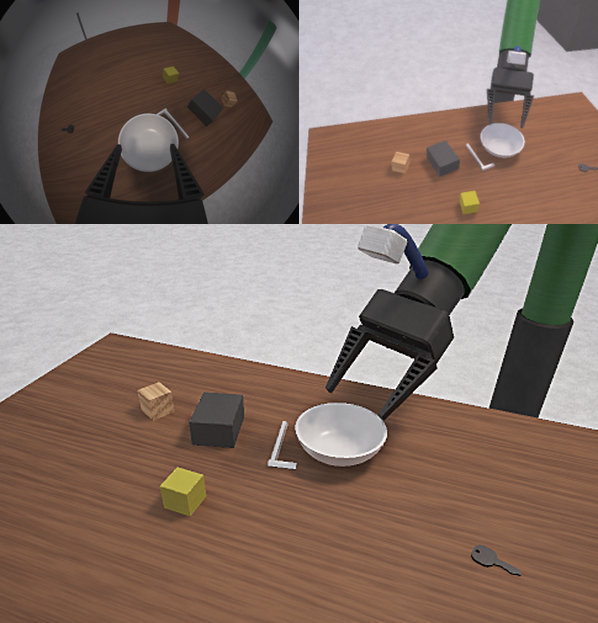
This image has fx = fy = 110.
Query: Pick the farther one: the cube at pixel <170, 74> or the box at pixel <205, 107>.
(A) the cube
(B) the box
Result: (A)
Query: What's the depth of the hex key at pixel <174, 121> in this frame?
(A) 97 millimetres
(B) 145 millimetres
(C) 65 millimetres
(D) 216 millimetres
Result: (D)
Query: How much extra distance from the camera does the point at <155, 66> have compared with the bowl at pixel <148, 142>?
(A) 106 millimetres
(B) 174 millimetres
Result: (A)
Query: Of the two, the point at <52, 128> and the point at <112, 33>, which is closest to the camera?
(A) the point at <112, 33>
(B) the point at <52, 128>
Result: (B)
